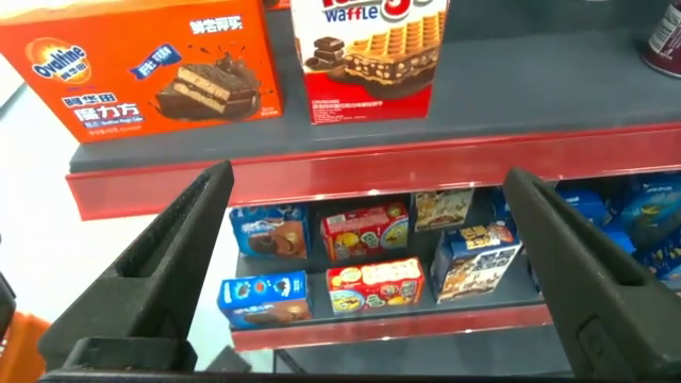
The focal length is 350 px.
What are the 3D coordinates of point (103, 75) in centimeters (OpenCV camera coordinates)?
(-17.2, -8.7, 25.0)

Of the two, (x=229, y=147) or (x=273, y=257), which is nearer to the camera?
(x=229, y=147)

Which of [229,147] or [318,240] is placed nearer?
[229,147]

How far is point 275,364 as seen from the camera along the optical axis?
89.2 centimetres

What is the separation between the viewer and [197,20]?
22.8cm

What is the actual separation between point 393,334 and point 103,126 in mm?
504

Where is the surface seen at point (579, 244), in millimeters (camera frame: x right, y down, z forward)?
(58, 12, 87)

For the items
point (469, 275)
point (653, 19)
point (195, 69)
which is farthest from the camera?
point (469, 275)

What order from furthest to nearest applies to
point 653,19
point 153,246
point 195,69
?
point 653,19, point 195,69, point 153,246

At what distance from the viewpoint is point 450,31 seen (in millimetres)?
382

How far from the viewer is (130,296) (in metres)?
0.074

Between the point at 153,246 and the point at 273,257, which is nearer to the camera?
the point at 153,246

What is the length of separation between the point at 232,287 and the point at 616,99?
1.726 feet

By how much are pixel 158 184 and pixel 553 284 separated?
0.914ft

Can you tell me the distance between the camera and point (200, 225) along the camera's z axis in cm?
9.9

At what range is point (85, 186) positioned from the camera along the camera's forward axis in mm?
282

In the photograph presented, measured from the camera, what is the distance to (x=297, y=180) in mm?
280

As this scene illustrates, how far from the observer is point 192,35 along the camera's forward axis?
0.235 metres

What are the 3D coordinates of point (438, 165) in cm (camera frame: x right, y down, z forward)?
(7.7, -2.5, 28.3)

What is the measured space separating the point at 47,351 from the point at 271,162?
0.215 m

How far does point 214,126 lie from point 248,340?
0.434m

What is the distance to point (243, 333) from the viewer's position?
1.919 ft

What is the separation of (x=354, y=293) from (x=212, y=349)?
26.03 inches
